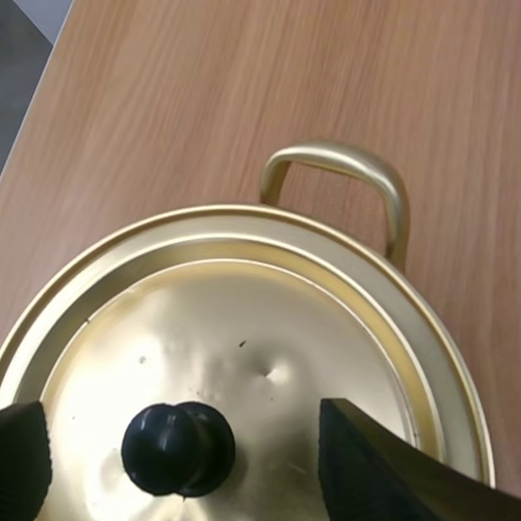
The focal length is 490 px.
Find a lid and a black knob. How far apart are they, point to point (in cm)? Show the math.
Lid: pixel (239, 361), depth ≈ 15.6 cm
Black knob: pixel (178, 449), depth ≈ 12.4 cm
Gap across the image ≈ 2.4 cm
Depth gap = 15.6 - 12.4 = 3.2 cm
Straight-line distance = sqrt(gap across the image^2 + depth gap^2) = sqrt(2.4^2 + 3.2^2) = 4.0 cm
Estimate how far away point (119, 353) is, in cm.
16.9
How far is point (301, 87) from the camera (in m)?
0.270
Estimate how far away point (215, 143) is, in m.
0.276
